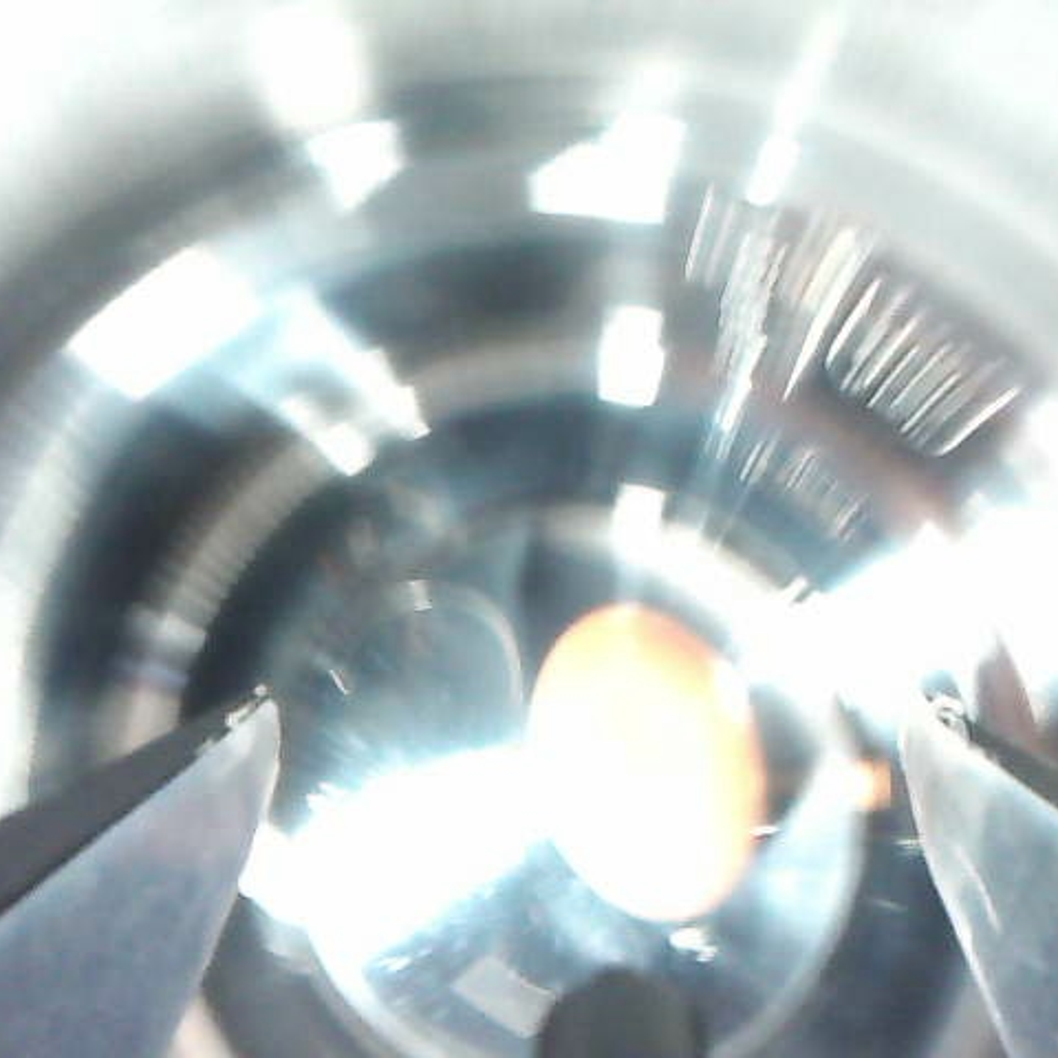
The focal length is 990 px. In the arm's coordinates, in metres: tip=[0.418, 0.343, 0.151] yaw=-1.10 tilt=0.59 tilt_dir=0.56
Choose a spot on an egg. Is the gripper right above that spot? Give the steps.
Egg: at (695, 781)
Where the gripper would land: (629, 729)
Offset right in the picture ~ 0.015 m
Offset up in the picture ~ -0.012 m
Picture right, in the arm's axes = (cos(yaw), sin(yaw)) = (cos(-1.10), sin(-1.10)) = (0.454, -0.891)
Picture up, in the arm's axes = (-sin(yaw), cos(yaw)) = (0.891, 0.454)
Move = offset right * picture right + offset up * picture up = 0.015 * (0.454, -0.891) + (-0.012) * (0.891, 0.454) = (-0.004, -0.019) m
Target = tip + move = (0.418, 0.343) + (-0.004, -0.019) = (0.414, 0.324) m
Distance to move = sqrt((-0.004)**2 + (-0.019)**2) = 0.019 m
Lined up (within 0.02 m)? 0.019 < 0.02, so yes
